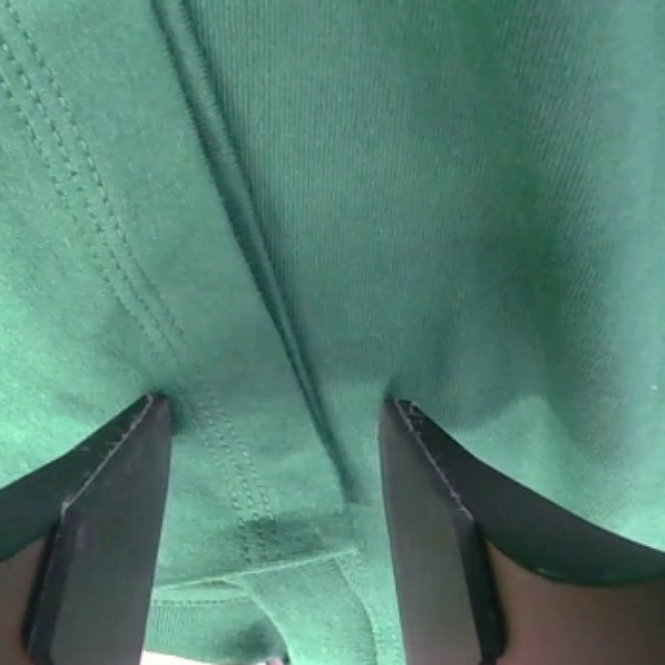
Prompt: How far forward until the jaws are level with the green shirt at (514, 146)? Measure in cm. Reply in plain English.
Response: Counting only the direction the gripper points, the green shirt at (514, 146) is ahead of the jaw tips by 1.6 cm.

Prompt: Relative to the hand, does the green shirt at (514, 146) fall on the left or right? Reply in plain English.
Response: To grasp the green shirt at (514, 146), the jaws have to slide right.

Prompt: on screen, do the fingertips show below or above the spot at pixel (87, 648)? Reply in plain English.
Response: In the picture, the fingertips are above the spot at pixel (87, 648).

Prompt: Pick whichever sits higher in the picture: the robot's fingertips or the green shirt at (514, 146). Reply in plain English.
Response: In the picture, the green shirt at (514, 146) appears higher than the robot's fingertips.

